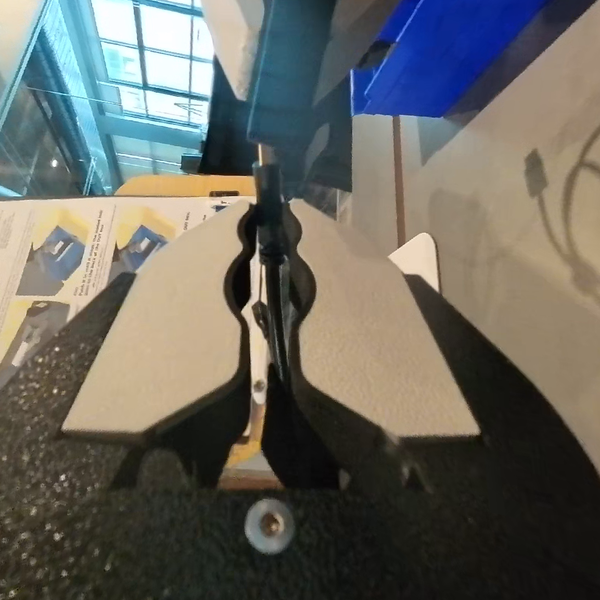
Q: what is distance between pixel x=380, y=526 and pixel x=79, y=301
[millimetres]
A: approximately 517mm
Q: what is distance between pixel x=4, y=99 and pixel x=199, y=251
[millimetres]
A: approximately 3407mm
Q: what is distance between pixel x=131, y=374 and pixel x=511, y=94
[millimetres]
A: approximately 403mm
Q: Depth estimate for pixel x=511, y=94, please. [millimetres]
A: approximately 356mm
